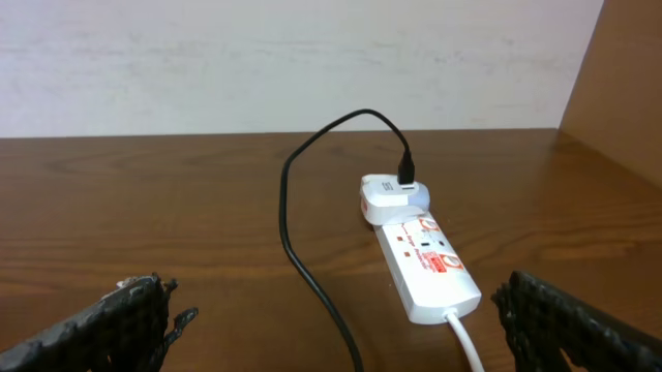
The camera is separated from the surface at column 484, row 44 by 572 millimeters.
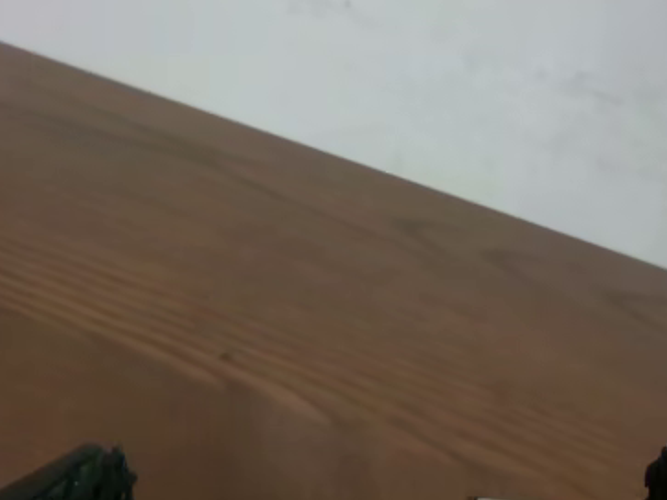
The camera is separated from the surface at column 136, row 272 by 387 millimeters.
